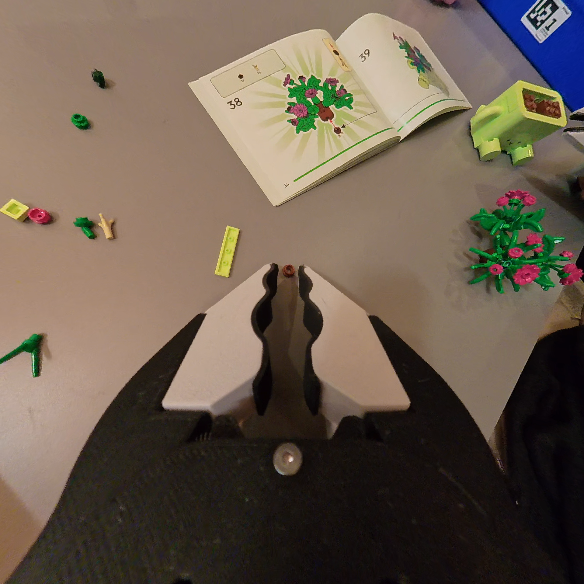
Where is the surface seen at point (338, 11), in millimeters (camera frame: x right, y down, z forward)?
(44, -268, 234)

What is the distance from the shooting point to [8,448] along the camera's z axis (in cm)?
10.2

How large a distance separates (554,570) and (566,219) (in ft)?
1.043

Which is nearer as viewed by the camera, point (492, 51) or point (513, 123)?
point (513, 123)

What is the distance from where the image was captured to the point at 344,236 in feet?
0.583

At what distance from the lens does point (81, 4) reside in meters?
0.158

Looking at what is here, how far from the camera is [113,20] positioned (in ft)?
0.532

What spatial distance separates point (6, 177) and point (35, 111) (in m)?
0.043

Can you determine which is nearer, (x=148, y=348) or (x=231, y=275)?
(x=148, y=348)

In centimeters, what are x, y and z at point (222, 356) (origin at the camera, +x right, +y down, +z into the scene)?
(-2.2, 2.1, 7.8)

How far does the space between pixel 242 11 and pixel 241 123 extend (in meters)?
0.115

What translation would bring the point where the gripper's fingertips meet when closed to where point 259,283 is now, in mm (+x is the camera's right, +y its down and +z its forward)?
(-15, 10, -38)

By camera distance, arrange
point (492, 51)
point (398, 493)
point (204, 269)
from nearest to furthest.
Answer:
point (398, 493)
point (204, 269)
point (492, 51)

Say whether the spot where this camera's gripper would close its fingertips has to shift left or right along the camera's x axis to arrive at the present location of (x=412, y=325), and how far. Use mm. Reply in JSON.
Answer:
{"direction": "right", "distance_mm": 87}

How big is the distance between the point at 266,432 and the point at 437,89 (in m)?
0.304

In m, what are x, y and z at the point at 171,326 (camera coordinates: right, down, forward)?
(-0.065, 0.018, 0.131)

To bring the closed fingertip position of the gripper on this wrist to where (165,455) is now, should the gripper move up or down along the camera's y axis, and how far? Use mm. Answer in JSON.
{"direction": "down", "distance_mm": 50}

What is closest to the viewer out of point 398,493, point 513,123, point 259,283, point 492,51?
point 398,493

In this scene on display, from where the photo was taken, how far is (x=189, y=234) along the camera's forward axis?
0.476 feet

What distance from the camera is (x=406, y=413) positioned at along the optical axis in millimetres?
63

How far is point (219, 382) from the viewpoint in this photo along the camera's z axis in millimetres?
70

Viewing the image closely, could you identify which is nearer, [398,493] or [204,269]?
[398,493]

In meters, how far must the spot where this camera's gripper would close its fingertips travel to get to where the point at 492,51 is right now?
0.409

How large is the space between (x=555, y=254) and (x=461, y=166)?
0.132 m

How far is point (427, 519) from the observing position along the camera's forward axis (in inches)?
1.67

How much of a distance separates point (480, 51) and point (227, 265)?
0.412 metres

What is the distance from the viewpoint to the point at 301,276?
12.8 centimetres
